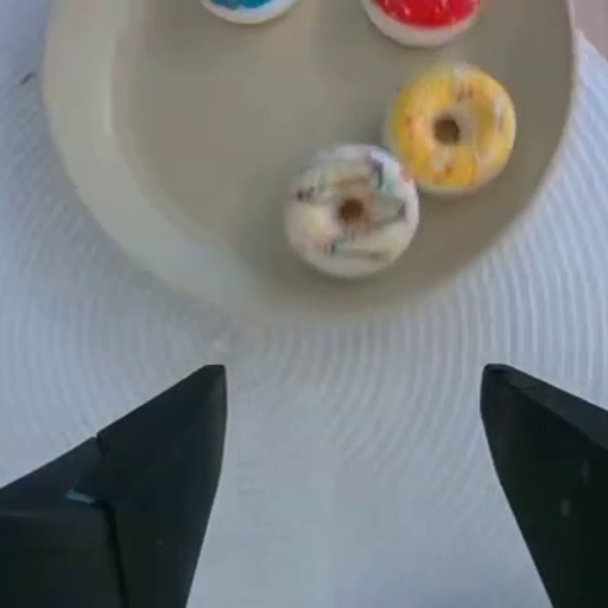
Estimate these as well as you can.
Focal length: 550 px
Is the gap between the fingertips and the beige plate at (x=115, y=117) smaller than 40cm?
yes
